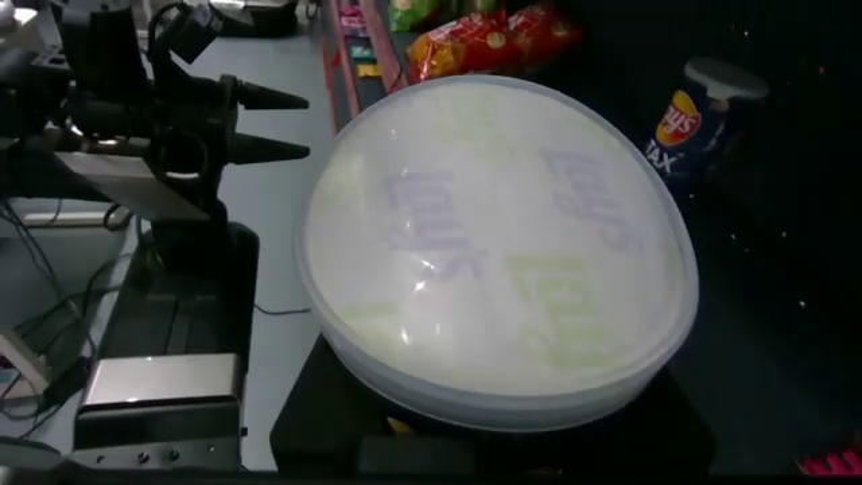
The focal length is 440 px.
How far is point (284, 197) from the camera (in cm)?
177.2
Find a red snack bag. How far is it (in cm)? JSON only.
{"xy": [468, 46], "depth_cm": 69.2}
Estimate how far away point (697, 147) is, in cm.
39.1
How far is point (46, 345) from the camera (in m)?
1.220
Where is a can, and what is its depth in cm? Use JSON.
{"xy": [717, 96], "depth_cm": 36.0}
